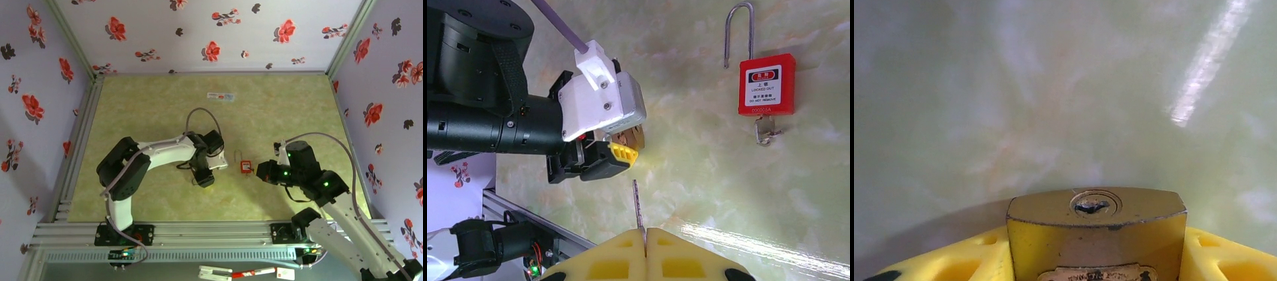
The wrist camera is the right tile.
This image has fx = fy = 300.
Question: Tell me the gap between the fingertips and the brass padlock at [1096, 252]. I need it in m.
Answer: 0.023

